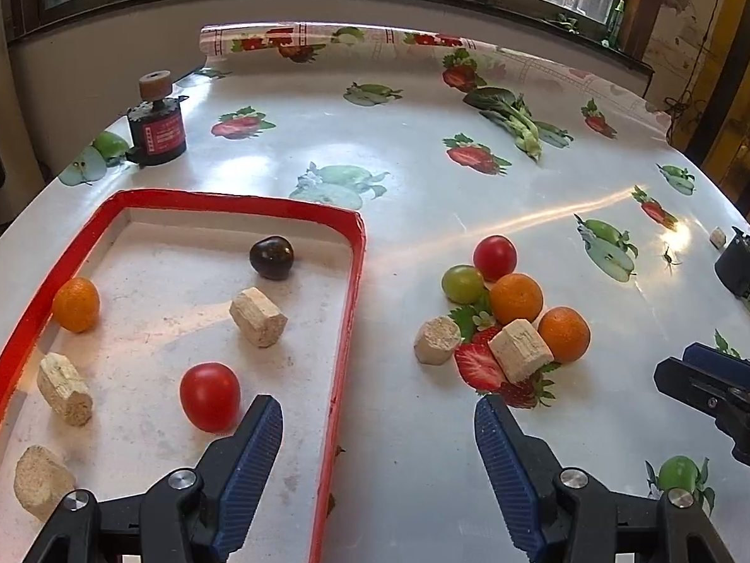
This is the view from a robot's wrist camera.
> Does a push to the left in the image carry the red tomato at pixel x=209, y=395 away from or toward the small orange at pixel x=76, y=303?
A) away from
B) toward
B)
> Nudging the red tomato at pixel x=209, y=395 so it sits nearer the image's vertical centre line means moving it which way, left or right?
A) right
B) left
A)
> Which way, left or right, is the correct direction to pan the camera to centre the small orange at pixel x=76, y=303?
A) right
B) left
B)
